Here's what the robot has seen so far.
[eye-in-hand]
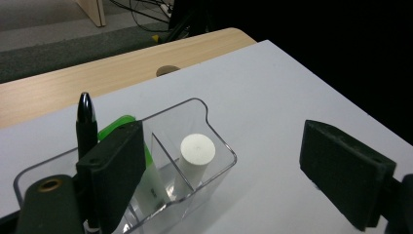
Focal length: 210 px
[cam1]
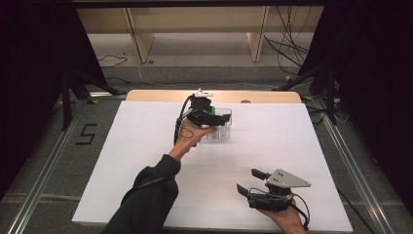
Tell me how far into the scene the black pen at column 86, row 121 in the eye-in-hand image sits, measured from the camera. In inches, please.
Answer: 4.6 inches
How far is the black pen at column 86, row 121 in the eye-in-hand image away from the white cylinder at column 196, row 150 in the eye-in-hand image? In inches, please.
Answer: 3.0 inches
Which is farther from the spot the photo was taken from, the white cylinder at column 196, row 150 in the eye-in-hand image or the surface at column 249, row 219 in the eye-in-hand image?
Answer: the surface at column 249, row 219 in the eye-in-hand image
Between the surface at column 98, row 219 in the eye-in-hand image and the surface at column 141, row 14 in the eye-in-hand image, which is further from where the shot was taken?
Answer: the surface at column 141, row 14 in the eye-in-hand image
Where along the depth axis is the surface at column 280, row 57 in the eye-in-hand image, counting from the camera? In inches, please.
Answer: 17.4 inches
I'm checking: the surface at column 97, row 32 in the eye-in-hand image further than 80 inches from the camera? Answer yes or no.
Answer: no
